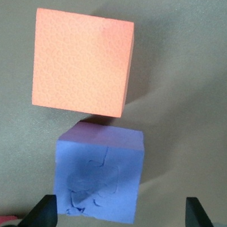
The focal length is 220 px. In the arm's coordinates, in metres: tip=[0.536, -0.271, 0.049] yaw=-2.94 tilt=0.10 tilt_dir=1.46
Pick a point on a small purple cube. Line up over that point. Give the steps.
Small purple cube: at (98, 179)
Going straight down, the gripper lands at: (121, 208)
Error right in the image ~ -0.016 m
Error up in the image ~ 0.024 m
Image right, in the arm's axes = (cos(yaw), sin(yaw)) = (cos(-2.94), sin(-2.94)) = (-0.980, -0.200)
Image up, in the arm's axes = (-sin(yaw), cos(yaw)) = (0.200, -0.980)
Move = error right * image right + error up * image up = -0.016 * (-0.980, -0.200) + 0.024 * (0.200, -0.980) = (0.020, -0.020) m
New position = tip + move = (0.536, -0.271) + (0.020, -0.020) = (0.556, -0.291) m
Length of the move = sqrt(0.020**2 + (-0.020)**2) = 0.028 m
Lined up to begin with (within 0.02 m)? 0.028 >= 0.02, so no
